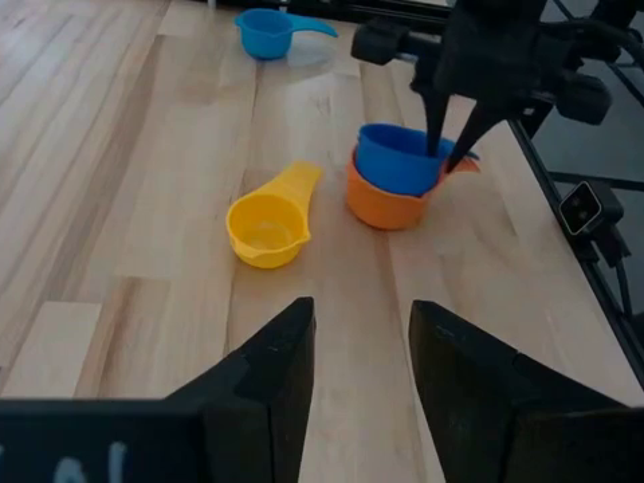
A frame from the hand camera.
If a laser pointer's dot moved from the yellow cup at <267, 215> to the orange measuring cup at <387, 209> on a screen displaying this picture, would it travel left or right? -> Right.
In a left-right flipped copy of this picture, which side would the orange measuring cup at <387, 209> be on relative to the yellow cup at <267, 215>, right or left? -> Left.
